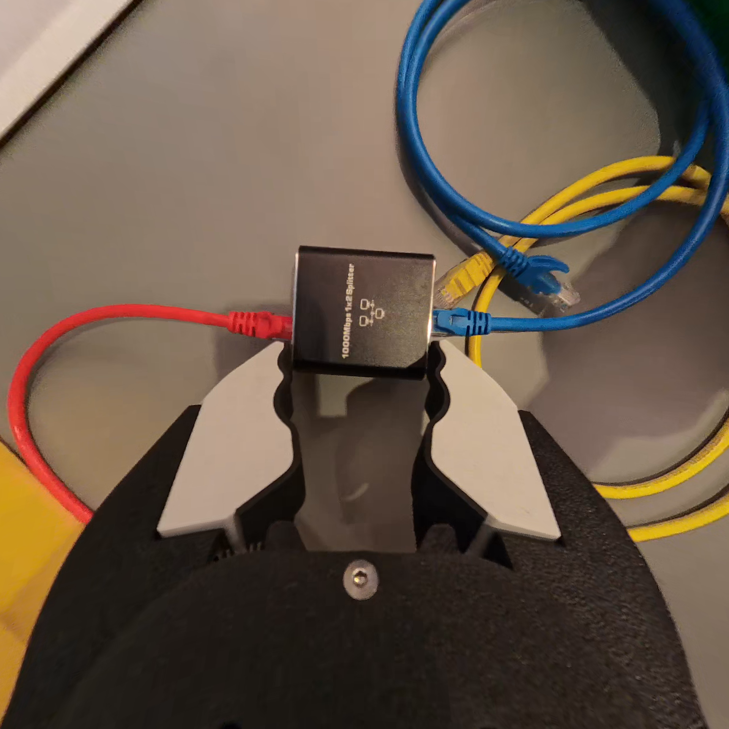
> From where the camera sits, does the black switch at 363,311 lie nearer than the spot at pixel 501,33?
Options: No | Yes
Yes
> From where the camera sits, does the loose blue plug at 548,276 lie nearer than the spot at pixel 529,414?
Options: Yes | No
No
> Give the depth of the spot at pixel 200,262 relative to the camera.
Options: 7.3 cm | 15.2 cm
15.2 cm
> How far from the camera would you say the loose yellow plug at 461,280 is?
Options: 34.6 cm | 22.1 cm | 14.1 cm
14.1 cm
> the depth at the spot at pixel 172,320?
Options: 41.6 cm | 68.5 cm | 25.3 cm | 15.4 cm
15.4 cm
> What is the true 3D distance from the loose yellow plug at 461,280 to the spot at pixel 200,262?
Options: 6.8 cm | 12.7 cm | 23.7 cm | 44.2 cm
12.7 cm
